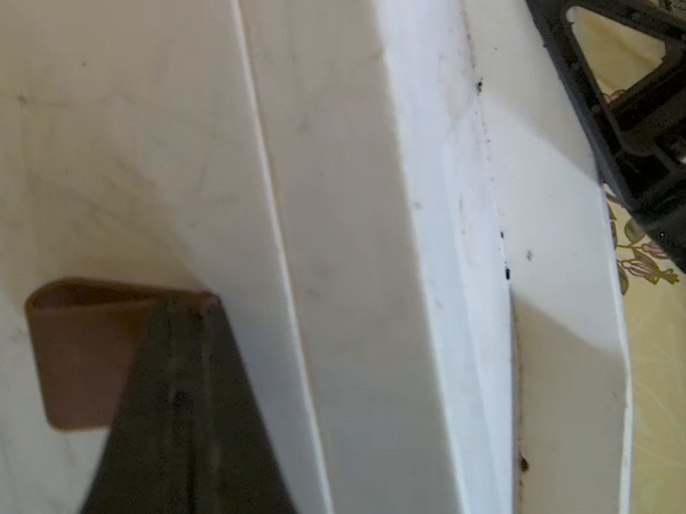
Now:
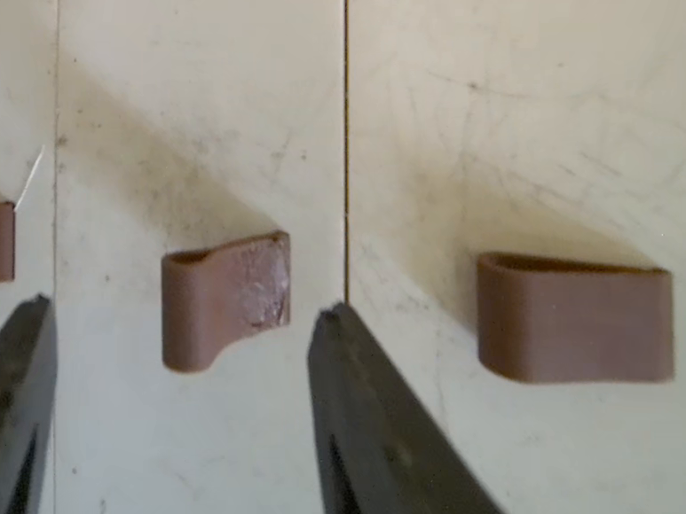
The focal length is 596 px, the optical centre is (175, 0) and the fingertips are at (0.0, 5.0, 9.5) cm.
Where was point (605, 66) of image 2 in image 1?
[122, 59]
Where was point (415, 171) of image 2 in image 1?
out of view
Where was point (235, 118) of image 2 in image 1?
out of view
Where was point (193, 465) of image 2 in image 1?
out of view
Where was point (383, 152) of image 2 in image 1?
out of view
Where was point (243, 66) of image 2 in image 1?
out of view
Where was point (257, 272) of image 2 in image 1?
out of view
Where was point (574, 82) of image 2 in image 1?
[100, 83]
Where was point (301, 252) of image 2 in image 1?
out of view
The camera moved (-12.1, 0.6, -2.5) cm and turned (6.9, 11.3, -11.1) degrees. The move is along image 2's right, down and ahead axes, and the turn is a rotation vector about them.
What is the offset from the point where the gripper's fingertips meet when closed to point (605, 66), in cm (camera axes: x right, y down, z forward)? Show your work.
Same point in image 1: (122, 59)
Lens distortion: small
Without the rotation = (122, 59) rotated by (-6.9, -11.3, 11.1) degrees = (-20, 112)
Disparity in x = -20 - 605 = -625 px
Pixels from centre = -20 - 175 = -195 px
Depth = (focal length * move right - pixels from centre * move ahead) / disparity = (596 * (-12.1) - (-195) * (-2.5)) / (-625) = (-7211.6 - 487.5) / (-625) = -7699.1 / (-625) = 12.3 cm
Right of the camera = (x - centre x) * depth / focal length = (605 - 175) * 12.3 / 596 = 8.9 cm
Down from the camera = (y - centre y) * depth / focal length = (66 - 0) * 12.3 / 596 = 1.4 cm
From the fingertips = (right, down, depth) - fingertips = (8.9, 1.4, 12.3) - (0.0, 5.0, 9.5) = (8.9, -3.6, 2.8) cm
Between the fingers? no
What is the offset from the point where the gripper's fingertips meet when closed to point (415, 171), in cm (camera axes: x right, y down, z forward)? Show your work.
Same point in image 1: out of view, so can't triangulate
Depth ~ 13.1 cm
Right of the camera ~ 5.3 cm
Down from the camera ~ 3.5 cm
From the fingertips = (right, down, depth) - fingertips = (5.3, 3.5, 13.1) - (0.0, 5.0, 9.5) = (5.3, -1.5, 3.6) cm
Between the fingers? no
